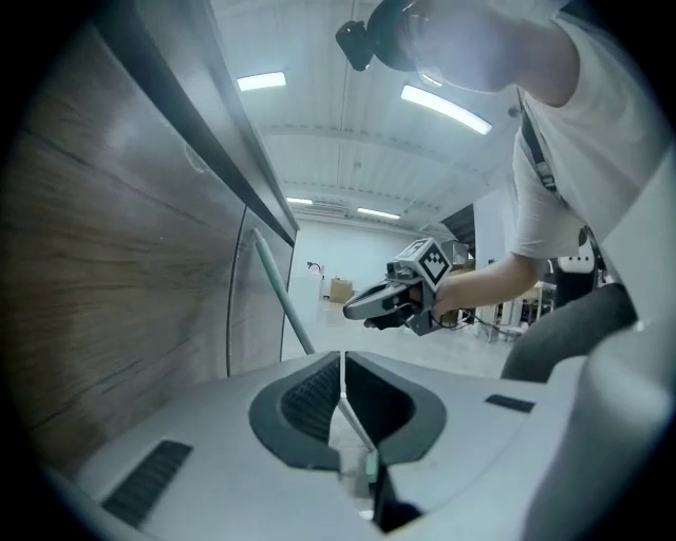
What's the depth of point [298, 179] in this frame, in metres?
Somewhere near 3.543 metres.
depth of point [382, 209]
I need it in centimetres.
Depth: 424.0 centimetres.
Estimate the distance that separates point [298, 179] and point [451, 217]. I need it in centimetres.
I get 416.8 centimetres.
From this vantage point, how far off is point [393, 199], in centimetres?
384.5 centimetres, roughly.
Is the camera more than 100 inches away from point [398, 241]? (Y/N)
Y.
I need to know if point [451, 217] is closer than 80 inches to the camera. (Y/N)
N.
